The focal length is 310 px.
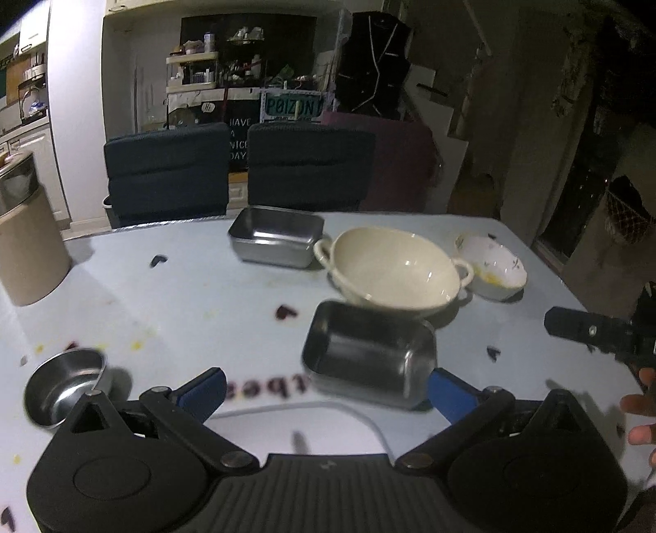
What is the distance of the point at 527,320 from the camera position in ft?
1.457

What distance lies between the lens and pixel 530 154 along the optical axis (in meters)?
2.021

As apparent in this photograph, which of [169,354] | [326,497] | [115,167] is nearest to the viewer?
[326,497]

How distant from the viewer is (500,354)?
1.249 feet

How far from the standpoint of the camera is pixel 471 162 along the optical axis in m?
2.232

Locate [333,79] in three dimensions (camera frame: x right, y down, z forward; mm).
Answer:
(36, -1369, 1535)

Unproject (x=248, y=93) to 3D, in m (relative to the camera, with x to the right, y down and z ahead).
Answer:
(-0.499, -1.312, 1.574)

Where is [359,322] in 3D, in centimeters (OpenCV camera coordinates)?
(3.6, 2.5, 34.8)

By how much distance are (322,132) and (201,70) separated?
139.4 centimetres

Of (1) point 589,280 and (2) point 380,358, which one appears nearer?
(2) point 380,358

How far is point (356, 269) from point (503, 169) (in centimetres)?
281.0

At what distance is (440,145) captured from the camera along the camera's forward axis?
2010mm

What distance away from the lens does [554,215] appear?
207.3 cm

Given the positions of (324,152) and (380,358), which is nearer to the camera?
(380,358)

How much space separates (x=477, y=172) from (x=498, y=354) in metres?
2.544

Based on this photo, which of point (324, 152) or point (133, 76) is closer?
point (324, 152)

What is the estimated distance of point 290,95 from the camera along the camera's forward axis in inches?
63.44

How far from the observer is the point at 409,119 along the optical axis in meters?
1.803

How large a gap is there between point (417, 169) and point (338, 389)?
202.6cm

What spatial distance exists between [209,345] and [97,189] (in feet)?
6.800

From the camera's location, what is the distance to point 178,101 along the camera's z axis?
1490 mm

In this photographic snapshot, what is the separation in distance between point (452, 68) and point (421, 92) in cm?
34.7

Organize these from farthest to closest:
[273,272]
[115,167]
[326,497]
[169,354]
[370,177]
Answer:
[370,177], [115,167], [273,272], [169,354], [326,497]
